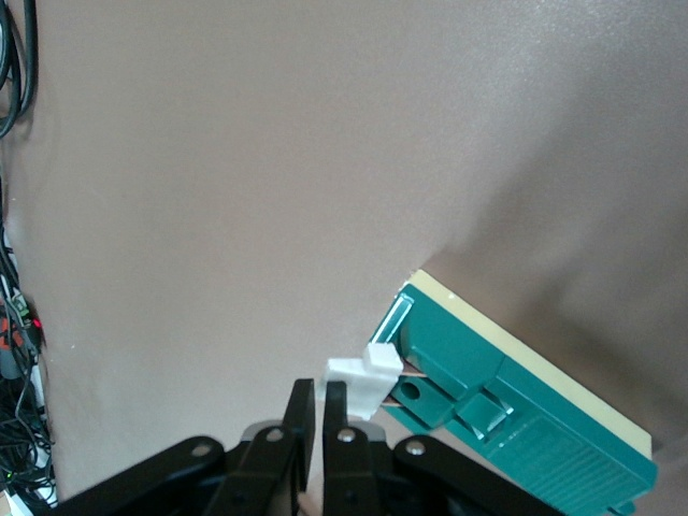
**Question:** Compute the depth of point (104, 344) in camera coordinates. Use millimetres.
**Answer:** approximately 448 millimetres

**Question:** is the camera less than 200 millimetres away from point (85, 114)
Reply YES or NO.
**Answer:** NO

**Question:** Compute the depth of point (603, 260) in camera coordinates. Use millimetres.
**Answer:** approximately 156 millimetres

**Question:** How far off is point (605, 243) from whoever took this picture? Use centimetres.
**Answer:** approximately 15.4 centimetres

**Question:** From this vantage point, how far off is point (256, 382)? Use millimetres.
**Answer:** approximately 314 millimetres

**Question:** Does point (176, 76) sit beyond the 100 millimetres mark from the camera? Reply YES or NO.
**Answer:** YES

